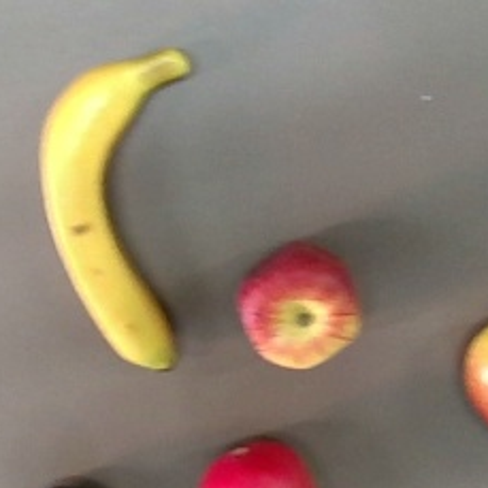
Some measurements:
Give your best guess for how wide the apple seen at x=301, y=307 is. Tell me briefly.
The apple seen at x=301, y=307: about 6.6 centimeters.
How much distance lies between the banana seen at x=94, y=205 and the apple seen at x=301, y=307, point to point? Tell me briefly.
Looks like 13.0 centimeters.
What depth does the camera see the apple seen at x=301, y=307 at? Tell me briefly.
Depth: 45.4 centimeters.
